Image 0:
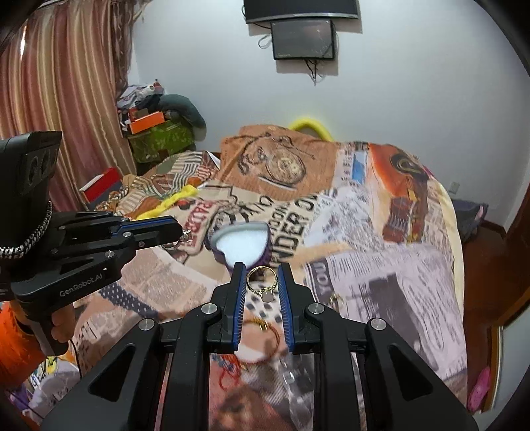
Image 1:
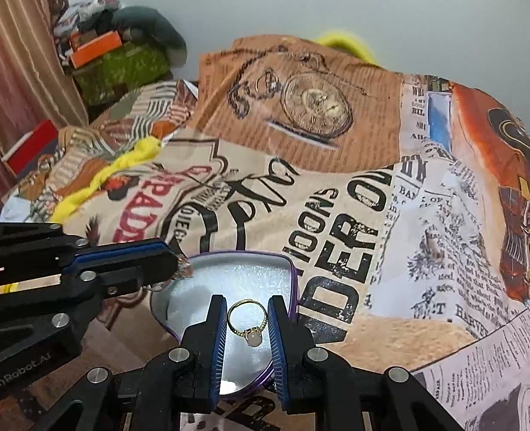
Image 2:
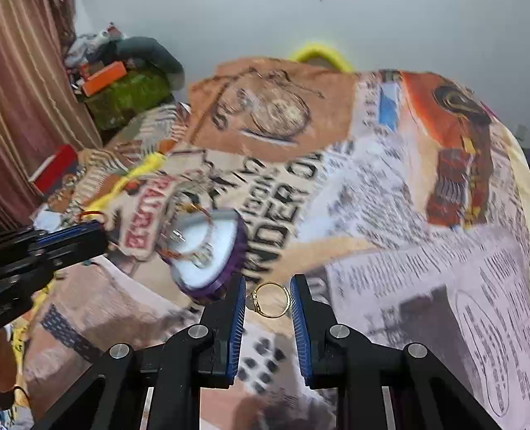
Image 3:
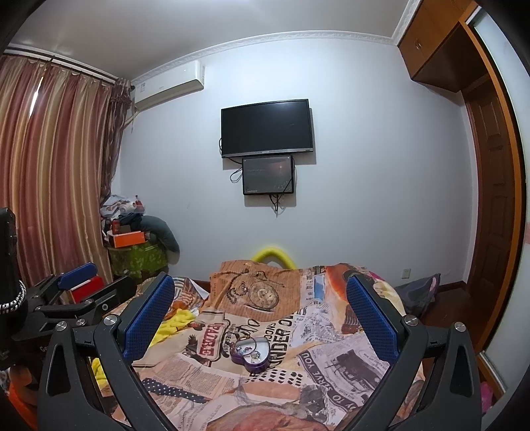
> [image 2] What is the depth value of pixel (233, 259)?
Approximately 24.5 cm
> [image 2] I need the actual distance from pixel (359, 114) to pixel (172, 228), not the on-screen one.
Approximately 47.2 cm
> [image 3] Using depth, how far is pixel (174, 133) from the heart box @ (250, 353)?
Approximately 192.7 cm
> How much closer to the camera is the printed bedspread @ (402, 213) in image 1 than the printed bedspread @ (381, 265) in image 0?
3.5 cm
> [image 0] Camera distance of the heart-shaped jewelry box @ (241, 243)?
Approximately 32.3 cm
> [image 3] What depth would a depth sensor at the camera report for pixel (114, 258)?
Approximately 151.1 cm
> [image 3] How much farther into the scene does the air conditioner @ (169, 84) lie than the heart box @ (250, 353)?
Approximately 112.9 cm
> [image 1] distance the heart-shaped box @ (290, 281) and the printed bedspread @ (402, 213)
Approximately 14.0 cm
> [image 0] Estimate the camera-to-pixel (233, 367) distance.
Approximately 16.0 cm
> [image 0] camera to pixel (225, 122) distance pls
Approximately 153.7 cm
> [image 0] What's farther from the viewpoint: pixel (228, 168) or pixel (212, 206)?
Pixel (228, 168)
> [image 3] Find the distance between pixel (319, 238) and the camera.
Approximately 156.3 cm
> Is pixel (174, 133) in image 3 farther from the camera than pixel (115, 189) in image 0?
Yes
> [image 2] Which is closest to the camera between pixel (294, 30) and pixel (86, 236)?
Pixel (86, 236)
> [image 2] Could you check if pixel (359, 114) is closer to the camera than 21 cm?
No
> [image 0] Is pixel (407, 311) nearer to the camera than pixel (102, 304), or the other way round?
Pixel (407, 311)
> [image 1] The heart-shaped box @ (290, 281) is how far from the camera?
Approximately 16.3 cm
